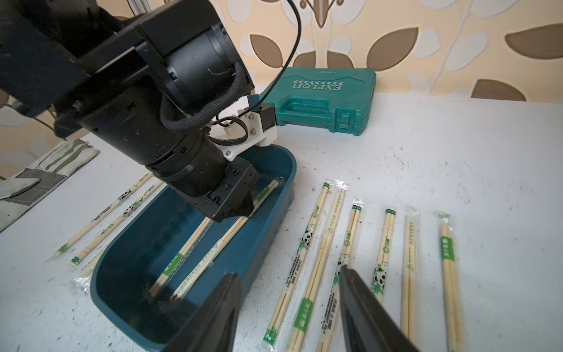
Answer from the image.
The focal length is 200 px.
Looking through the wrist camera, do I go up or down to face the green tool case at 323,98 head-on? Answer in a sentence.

Go up to aim at the green tool case.

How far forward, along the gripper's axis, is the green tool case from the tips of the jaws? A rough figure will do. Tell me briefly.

About 37cm.

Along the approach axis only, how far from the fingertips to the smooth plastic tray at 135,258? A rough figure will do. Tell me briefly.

12cm along the approach axis.

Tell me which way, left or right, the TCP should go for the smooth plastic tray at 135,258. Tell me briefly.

Left, as far as I can tell.

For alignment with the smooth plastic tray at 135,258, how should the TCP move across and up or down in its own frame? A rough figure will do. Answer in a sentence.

You'd move 20cm left and 12cm down.

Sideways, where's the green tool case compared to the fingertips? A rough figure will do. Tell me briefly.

Roughly 7cm right for the green tool case.

